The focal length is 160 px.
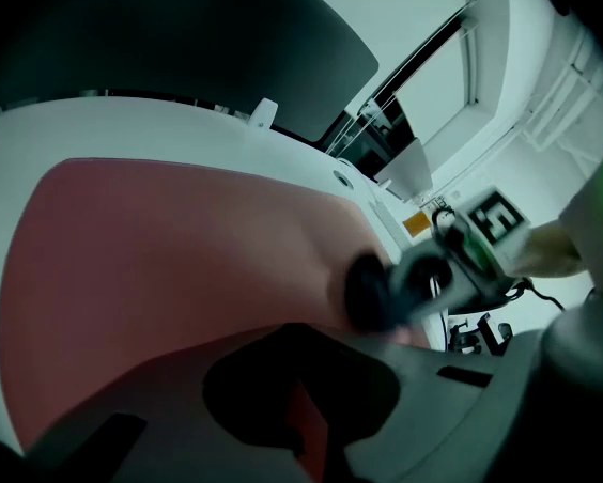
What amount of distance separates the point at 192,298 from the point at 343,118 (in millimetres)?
774

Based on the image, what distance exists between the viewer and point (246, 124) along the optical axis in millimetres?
255

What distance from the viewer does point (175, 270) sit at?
0.085 metres

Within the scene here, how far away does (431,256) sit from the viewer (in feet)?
0.553

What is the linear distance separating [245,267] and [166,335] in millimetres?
69

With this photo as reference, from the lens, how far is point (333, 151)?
73.0 centimetres

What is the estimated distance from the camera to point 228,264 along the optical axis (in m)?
0.110

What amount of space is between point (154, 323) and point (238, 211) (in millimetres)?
109

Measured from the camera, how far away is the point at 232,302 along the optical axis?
9.7cm

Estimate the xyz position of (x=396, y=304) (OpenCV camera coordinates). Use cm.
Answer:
(9.0, 5.9, 13.6)

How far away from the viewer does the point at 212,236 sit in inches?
4.42

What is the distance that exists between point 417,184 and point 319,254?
1.004 m

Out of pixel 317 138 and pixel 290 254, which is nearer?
pixel 290 254

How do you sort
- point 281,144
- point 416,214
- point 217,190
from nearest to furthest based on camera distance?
point 217,190 → point 281,144 → point 416,214

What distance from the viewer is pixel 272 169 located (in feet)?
0.704

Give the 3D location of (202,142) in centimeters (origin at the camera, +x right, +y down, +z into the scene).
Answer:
(-12.0, -12.3, 16.1)

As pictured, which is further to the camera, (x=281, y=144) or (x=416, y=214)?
(x=416, y=214)

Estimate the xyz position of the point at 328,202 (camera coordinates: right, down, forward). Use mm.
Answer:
(44, -63, 256)

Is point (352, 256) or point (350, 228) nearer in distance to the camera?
point (352, 256)

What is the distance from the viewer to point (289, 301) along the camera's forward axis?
0.403ft

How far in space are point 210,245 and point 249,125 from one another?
269mm

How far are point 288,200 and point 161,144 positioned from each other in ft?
0.519

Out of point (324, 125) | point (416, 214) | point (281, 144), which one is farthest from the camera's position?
point (416, 214)
